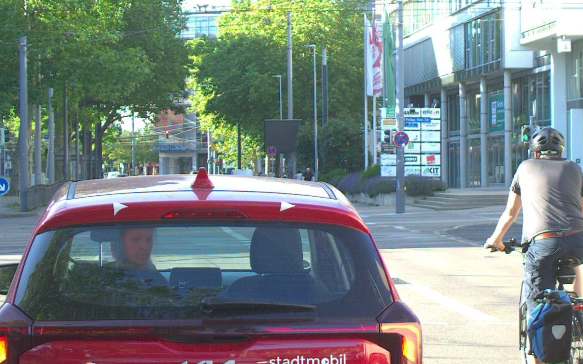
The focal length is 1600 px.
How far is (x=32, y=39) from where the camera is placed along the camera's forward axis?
212 feet

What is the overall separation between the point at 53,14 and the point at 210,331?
6048cm

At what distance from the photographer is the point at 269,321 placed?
17.1ft

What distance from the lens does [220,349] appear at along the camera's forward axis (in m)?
5.14

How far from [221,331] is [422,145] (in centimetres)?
5509

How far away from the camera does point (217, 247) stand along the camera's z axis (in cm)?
535

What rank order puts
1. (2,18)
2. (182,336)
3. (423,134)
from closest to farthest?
(182,336)
(423,134)
(2,18)

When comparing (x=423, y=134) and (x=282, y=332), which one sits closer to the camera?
(x=282, y=332)

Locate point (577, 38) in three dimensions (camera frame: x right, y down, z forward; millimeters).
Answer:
(11852, -5924, 66453)

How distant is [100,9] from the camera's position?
2490 inches

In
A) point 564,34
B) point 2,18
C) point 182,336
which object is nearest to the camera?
point 182,336

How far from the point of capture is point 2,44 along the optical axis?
62692mm

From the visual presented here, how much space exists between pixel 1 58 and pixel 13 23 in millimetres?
2564

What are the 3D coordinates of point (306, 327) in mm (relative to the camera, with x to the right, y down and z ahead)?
(50, 474, 5243)

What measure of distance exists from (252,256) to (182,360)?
0.49m

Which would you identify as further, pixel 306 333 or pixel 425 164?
pixel 425 164

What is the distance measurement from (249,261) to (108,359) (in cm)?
57

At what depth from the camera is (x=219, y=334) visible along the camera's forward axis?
5.10 m

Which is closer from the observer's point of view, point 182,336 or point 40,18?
point 182,336

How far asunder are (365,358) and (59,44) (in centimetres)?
5896

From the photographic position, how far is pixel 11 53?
6326 centimetres

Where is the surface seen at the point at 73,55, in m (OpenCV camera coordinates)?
(-8.82, -5.09, 64.84)

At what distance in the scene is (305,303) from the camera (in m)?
5.18
